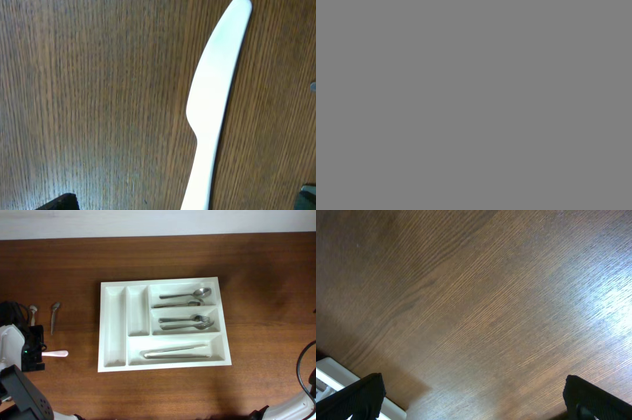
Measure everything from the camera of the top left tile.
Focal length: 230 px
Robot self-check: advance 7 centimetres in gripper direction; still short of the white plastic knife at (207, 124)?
No

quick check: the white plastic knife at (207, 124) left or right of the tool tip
right

